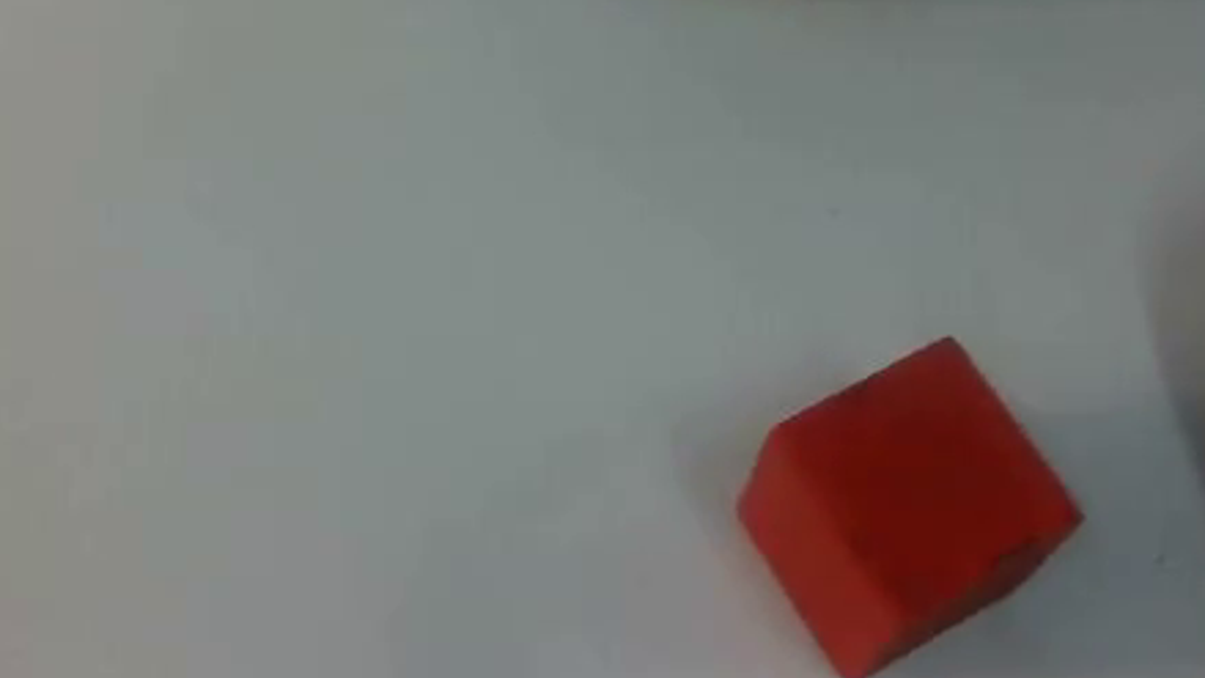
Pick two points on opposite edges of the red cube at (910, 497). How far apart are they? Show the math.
Actual span ~ 6.3 cm
Edge pixels: (782, 580), (1020, 427)
Apparent span = sqrt((1020 - 782)**2 + (580 - 427)**2) = 283 px
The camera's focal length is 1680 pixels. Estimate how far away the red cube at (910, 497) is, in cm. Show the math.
Distance from the camera = focal length * actual span / apparent span = 1680 * 6.3 / 283 = 37.4 cm
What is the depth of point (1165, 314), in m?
0.433
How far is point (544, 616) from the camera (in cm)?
38.3
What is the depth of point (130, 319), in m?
0.408
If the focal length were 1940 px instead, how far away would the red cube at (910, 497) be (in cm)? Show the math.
Distance from the camera = focal length * actual span / apparent span = 1940 * 6.3 / 283 = 43.2 cm
